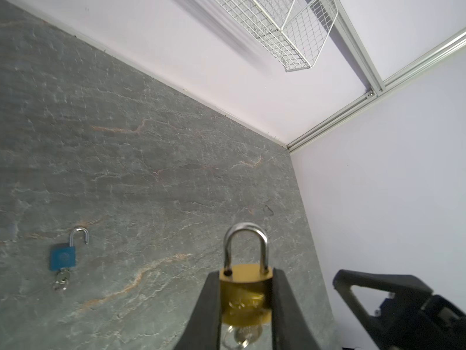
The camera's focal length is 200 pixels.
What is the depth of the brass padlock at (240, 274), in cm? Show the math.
Real size ≈ 2.4 cm
Opposite edges: (219, 274), (272, 274)
Size in pixels = 272 - 219 = 53 px
Depth = focal length × real size / size in pixels = 200 × 2.4 / 53 = 9.1 cm
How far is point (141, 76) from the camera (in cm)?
48.0
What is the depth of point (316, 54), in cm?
56.2
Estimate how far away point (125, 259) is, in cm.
31.1
